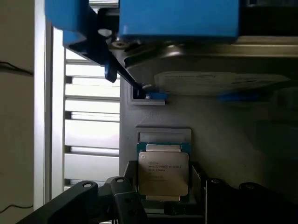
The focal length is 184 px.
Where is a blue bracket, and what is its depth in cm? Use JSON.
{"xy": [177, 18], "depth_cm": 3.7}
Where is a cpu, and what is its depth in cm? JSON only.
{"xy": [163, 172], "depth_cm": 14.1}
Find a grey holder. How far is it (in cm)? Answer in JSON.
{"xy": [163, 135], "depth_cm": 18.1}
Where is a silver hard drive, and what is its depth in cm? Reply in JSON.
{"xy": [210, 79], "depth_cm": 8.4}
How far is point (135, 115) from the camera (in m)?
0.19
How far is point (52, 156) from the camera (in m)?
0.21
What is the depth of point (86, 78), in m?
0.20
